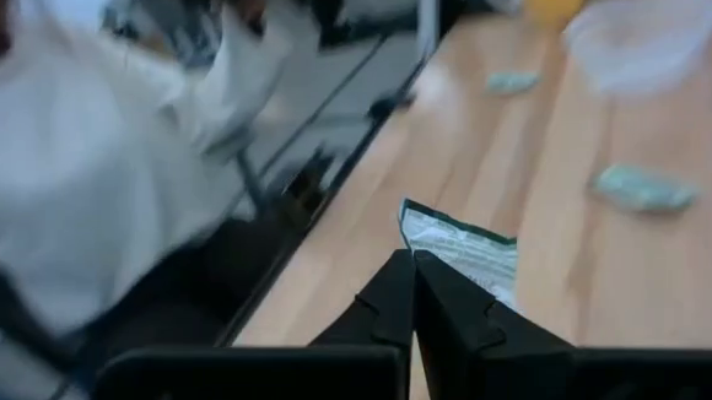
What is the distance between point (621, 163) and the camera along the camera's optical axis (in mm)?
274

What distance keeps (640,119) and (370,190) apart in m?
0.230

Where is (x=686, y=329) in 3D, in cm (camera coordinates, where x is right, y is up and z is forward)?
(16.0, -6.3, 18.4)

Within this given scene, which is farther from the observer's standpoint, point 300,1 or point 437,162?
point 300,1

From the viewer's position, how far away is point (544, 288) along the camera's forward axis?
23.2cm

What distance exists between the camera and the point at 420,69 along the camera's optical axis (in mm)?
542

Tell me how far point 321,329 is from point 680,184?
25.5cm

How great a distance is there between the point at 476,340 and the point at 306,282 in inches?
10.85

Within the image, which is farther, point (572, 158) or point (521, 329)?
point (572, 158)

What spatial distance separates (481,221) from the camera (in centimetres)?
29.1

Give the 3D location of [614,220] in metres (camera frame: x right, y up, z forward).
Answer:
(0.165, -0.013, 0.244)

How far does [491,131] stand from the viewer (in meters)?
0.367

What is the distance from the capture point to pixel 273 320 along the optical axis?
310 mm

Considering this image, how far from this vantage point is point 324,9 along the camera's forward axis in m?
0.725

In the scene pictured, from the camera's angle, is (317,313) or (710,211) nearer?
(710,211)

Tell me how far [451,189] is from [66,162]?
1.635ft

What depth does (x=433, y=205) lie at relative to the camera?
0.326 meters
